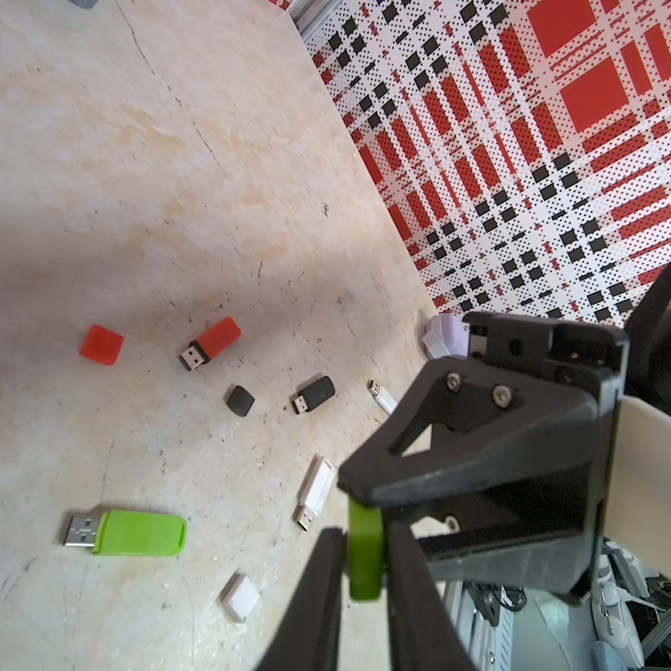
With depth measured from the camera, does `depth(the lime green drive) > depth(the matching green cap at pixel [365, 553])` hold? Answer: yes
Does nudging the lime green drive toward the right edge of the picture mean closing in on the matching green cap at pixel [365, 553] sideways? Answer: yes
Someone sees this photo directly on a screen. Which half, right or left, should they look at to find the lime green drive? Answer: left
